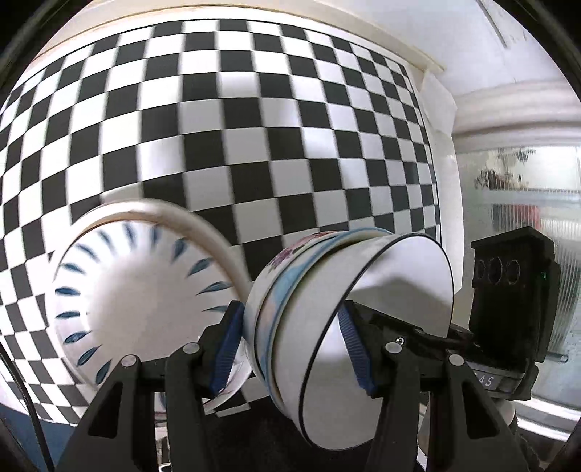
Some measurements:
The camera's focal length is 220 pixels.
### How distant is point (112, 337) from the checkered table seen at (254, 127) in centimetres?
The distance is about 24.5 centimeters.

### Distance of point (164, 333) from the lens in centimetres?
Maybe 16.4 centimeters.

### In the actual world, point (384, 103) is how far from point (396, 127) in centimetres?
4.4 centimeters or so.

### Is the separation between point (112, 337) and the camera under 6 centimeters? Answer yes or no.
no

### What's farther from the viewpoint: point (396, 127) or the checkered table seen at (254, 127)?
Point (396, 127) is farther.

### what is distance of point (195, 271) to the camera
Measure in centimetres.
Approximately 16.3 centimeters.

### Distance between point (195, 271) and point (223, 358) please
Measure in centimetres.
10.3 centimeters

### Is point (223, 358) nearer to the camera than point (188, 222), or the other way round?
Point (223, 358), it seems.

